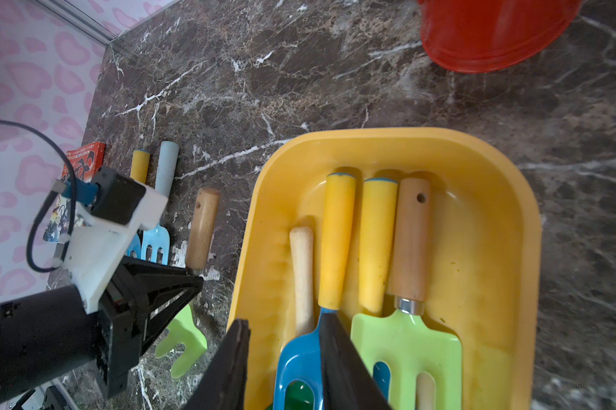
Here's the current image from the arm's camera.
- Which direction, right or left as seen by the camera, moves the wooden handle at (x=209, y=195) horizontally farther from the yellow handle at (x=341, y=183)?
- left
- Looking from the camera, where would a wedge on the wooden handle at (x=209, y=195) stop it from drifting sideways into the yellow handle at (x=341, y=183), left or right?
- right
